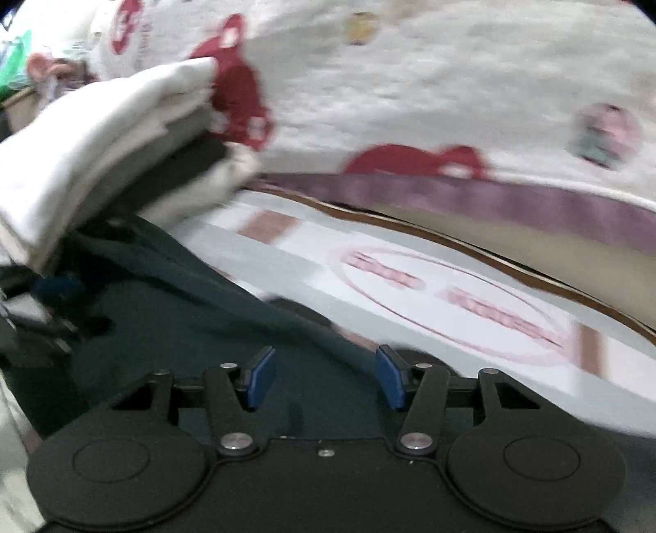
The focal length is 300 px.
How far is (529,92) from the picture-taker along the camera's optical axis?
20.7 centimetres

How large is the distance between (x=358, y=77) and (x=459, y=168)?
15.5 centimetres

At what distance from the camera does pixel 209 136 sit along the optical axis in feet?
1.40

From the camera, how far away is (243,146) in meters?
0.45

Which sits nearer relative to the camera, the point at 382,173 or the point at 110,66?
the point at 382,173

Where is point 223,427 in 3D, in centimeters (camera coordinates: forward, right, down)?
(6.3, -2.4, 3.3)

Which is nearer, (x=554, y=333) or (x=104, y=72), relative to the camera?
(x=554, y=333)

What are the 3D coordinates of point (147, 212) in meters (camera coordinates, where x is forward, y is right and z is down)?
(0.350, -0.235, -0.095)

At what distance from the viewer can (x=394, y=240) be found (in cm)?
39.6

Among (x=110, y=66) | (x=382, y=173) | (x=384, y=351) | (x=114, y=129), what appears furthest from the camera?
(x=110, y=66)

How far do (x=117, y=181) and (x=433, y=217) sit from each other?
1.255 feet

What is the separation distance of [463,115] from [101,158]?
0.38 m

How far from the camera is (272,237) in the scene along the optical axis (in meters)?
0.41

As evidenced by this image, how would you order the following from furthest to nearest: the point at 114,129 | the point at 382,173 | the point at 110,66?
1. the point at 110,66
2. the point at 382,173
3. the point at 114,129

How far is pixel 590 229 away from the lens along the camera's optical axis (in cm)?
23.8

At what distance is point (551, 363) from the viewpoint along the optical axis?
0.824 ft

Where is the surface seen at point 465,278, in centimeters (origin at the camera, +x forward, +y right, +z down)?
(34.5, 16.7, -0.7)

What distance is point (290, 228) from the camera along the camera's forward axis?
1.397 feet

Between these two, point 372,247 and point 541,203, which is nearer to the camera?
point 541,203

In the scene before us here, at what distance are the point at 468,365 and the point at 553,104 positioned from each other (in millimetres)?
273

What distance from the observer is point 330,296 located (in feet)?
1.09

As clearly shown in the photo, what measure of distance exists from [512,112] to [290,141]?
291 mm

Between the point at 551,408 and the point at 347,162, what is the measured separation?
365mm
